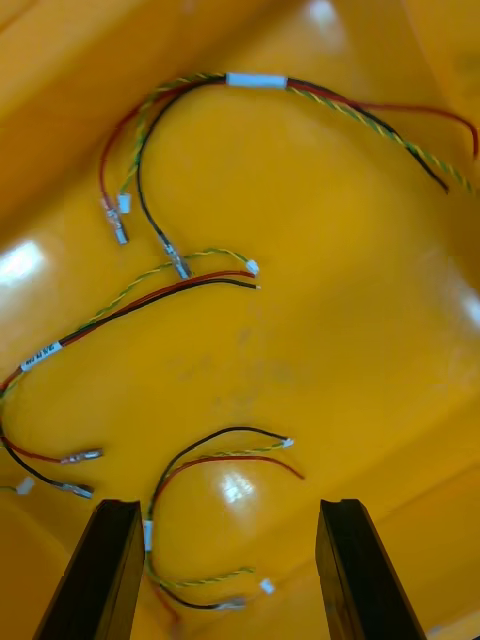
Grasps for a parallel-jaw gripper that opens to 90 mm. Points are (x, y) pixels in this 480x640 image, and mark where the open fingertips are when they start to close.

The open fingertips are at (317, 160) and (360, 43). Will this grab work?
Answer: Yes

